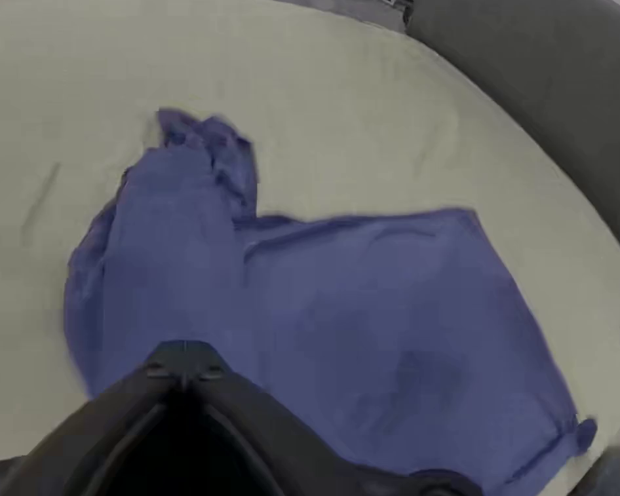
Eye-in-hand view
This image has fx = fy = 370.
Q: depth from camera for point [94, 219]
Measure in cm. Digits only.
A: 31.4
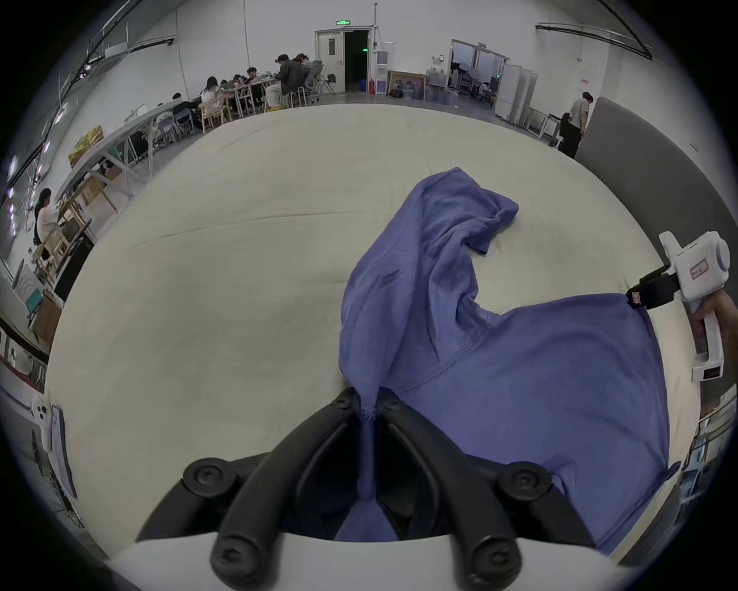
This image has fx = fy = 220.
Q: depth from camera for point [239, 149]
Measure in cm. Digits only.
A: 40.9
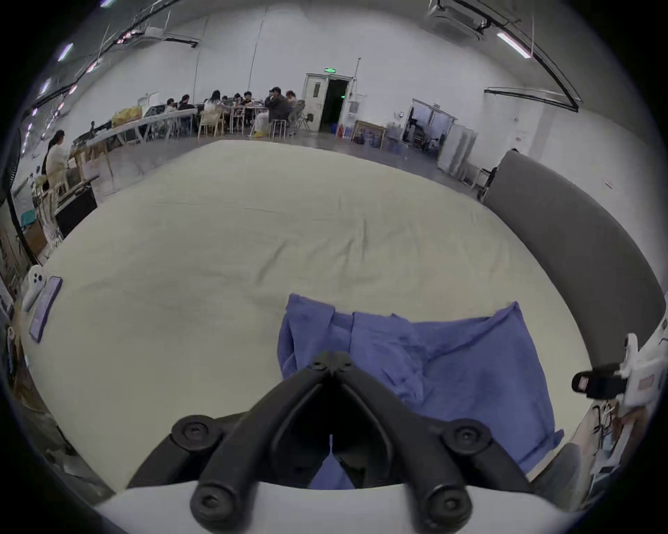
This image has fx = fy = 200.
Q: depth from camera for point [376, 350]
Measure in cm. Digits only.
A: 17.3
